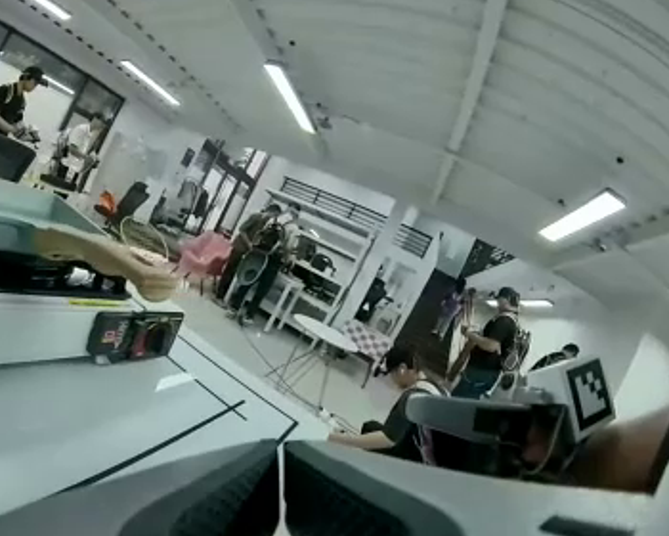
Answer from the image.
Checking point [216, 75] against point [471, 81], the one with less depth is point [471, 81].
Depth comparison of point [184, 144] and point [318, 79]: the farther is point [184, 144].
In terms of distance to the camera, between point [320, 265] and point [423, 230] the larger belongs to point [423, 230].
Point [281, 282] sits 366 cm from the camera.
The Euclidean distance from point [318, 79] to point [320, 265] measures 232 cm.
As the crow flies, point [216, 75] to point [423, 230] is 384 cm.
